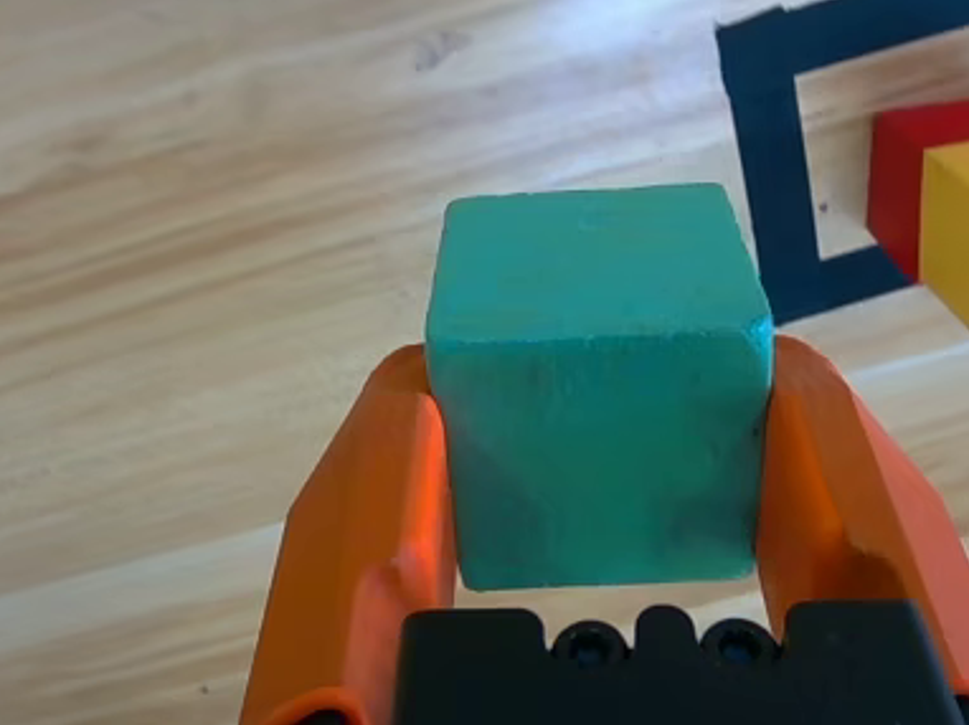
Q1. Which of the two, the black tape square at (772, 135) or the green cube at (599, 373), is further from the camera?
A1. black tape square

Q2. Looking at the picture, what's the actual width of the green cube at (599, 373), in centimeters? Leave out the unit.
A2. 4.3

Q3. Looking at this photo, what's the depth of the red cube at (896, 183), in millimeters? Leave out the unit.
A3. 289

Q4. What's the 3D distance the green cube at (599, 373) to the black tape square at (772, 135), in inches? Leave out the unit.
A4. 7.8

